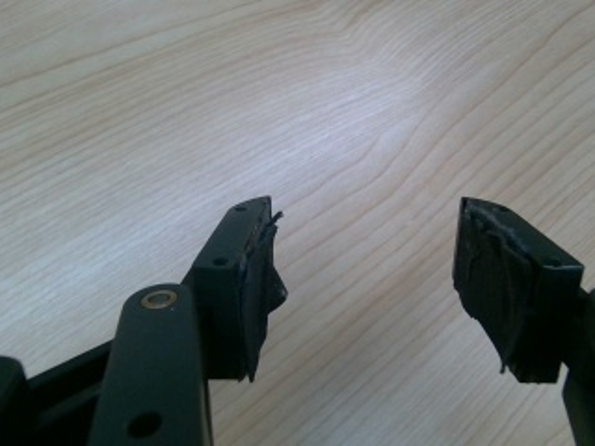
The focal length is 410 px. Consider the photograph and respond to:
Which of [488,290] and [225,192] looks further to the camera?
[225,192]

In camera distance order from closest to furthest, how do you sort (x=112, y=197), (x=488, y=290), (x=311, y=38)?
(x=488, y=290)
(x=112, y=197)
(x=311, y=38)

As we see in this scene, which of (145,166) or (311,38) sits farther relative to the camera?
(311,38)

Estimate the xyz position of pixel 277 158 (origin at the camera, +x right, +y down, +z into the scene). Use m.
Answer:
(-0.007, -0.024, 0.155)

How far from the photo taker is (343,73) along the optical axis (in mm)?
167

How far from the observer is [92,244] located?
0.455 feet

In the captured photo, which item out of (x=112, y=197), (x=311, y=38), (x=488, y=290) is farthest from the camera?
(x=311, y=38)

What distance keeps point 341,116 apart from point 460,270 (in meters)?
0.087

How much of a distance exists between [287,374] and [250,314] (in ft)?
0.226

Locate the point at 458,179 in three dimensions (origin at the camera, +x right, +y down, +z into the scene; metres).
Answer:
(0.068, -0.018, 0.166)

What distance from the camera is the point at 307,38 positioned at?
0.548 ft

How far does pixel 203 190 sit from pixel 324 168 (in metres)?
0.046

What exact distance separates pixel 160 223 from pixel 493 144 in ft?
0.465

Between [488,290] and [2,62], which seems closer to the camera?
[488,290]

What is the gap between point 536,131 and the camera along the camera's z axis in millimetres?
178

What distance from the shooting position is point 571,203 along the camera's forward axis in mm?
174

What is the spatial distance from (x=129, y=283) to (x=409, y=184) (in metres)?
0.110

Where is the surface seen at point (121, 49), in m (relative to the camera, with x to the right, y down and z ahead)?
(-0.065, -0.065, 0.154)

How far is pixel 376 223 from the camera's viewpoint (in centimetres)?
15.6

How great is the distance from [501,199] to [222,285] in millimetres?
140

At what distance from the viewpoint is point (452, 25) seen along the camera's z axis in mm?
181

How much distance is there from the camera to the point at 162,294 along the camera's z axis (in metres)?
0.075

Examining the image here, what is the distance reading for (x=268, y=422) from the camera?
135 mm
